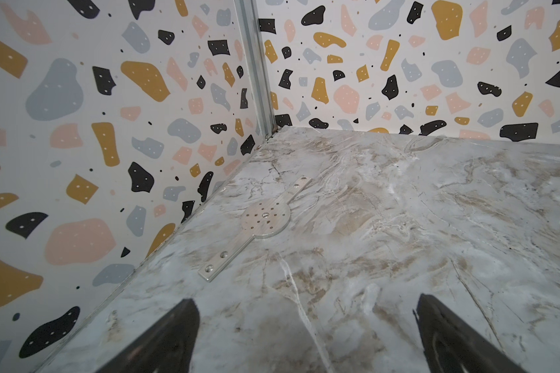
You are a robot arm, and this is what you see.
The perforated metal plate at pixel <267, 215>: how far in front of the fingers, along the direction the hand points? Measure in millimetres. Roughly is fine. 196 millimeters
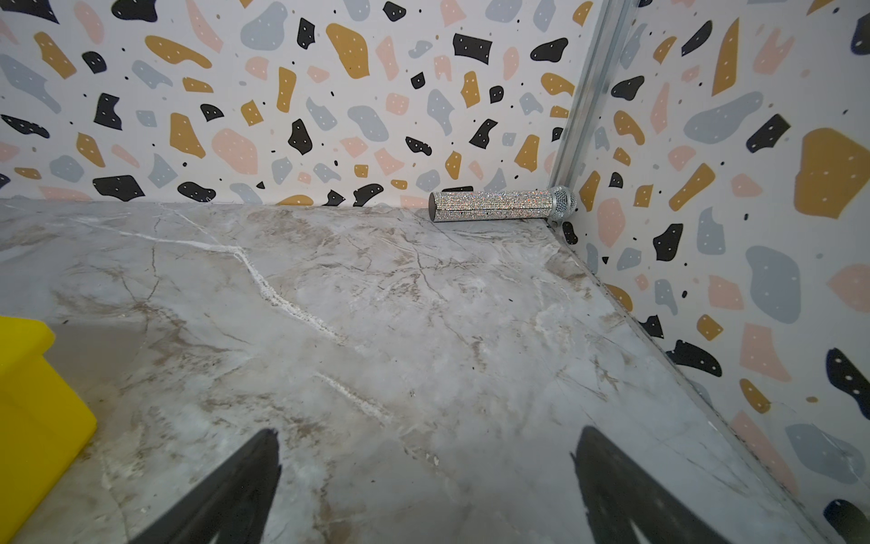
The glittery silver microphone: how far in front of the fingers, along the direction the hand points? Measure in millimetres. Roughly is fine. 366 millimeters
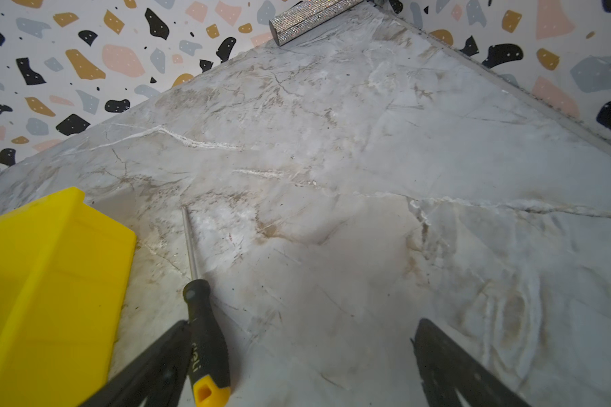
The glittery silver cylinder: how far in front of the fingers, along the direction the hand points? Measure in millimetres. Roughly is fine. 407 millimeters
